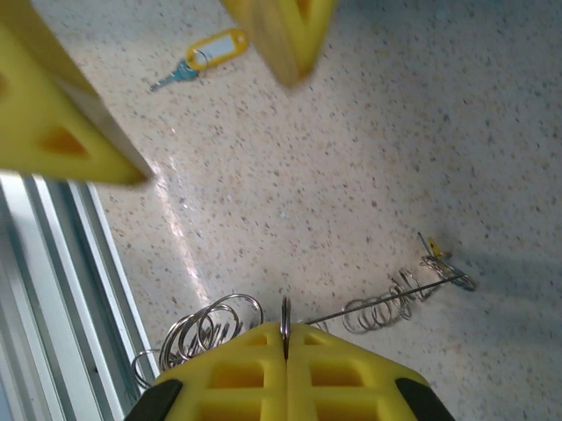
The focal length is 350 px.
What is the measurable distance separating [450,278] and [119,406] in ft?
0.826

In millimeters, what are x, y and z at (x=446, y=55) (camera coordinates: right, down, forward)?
(111, -107, 230)

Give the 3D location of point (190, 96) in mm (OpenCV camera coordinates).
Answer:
(-68, -89, 257)

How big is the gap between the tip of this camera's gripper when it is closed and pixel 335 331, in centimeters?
14.8

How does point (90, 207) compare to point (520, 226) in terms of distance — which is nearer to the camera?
point (520, 226)

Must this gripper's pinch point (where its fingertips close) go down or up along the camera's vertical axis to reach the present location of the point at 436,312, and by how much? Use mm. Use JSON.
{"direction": "down", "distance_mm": 29}

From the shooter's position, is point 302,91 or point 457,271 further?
point 302,91

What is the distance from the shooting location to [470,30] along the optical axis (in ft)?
0.749

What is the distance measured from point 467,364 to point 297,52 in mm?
230

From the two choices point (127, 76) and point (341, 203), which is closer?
point (341, 203)

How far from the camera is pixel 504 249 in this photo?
21.7 centimetres

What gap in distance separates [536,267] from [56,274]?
1.116ft

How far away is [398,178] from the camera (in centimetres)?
23.0

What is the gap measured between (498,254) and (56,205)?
0.324m

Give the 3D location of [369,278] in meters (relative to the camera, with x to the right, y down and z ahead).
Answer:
(0.058, 0.043, 0.229)

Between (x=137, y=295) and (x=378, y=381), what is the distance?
231 mm

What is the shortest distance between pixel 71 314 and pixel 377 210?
0.793 feet

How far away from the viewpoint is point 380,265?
228 mm

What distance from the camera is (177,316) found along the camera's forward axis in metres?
0.248

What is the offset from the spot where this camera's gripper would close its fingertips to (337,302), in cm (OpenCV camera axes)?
(3.6, 2.5, 13.8)

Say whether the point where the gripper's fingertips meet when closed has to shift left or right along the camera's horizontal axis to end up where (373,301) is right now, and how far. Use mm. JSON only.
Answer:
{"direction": "right", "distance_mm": 59}

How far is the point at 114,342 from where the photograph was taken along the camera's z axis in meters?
0.257

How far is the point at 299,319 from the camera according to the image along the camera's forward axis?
23.4 cm

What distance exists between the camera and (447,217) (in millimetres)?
223

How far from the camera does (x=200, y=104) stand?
255mm
